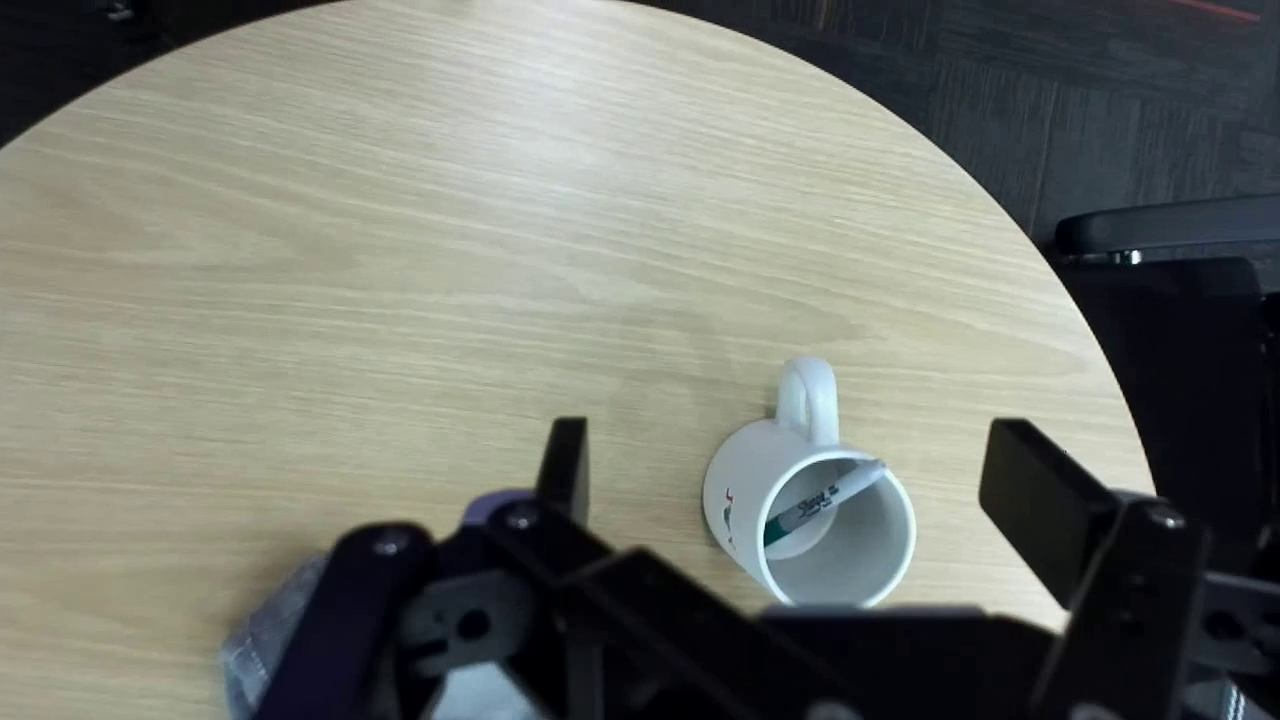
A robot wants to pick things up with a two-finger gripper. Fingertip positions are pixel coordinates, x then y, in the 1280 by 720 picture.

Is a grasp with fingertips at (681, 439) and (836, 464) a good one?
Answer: No

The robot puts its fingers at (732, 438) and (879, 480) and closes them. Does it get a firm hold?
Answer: Yes

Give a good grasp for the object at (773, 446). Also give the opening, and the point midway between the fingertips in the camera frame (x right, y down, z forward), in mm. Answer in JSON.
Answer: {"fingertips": [[759, 412], [883, 472]], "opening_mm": 78, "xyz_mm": [95, 43, 395]}

